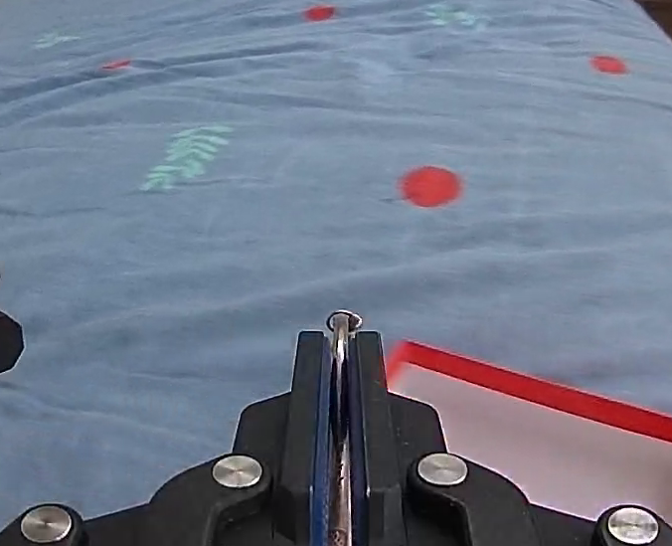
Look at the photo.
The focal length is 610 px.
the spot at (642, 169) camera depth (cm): 43.1
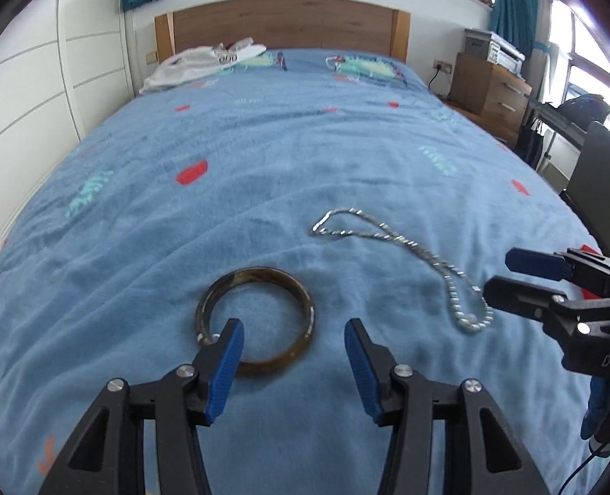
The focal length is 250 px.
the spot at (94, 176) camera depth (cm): 27.7
